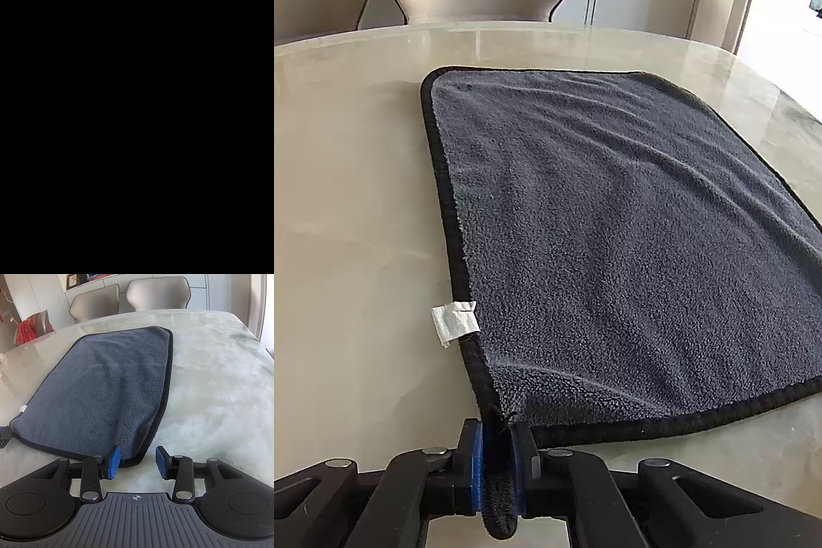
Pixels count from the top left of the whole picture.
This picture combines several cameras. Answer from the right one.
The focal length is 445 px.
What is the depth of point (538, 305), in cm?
20.7
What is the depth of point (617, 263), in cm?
22.5
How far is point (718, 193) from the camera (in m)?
0.272
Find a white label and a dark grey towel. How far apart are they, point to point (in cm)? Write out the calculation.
White label: at (454, 322), depth ≈ 19.8 cm
Dark grey towel: at (619, 235), depth ≈ 23.8 cm
Gap across the image ≈ 10.0 cm
Depth gap = 23.8 - 19.8 = 4.0 cm
Distance = √(gap across the image² + depth gap²) = √(10.0² + 4.0²) = 10.8 cm
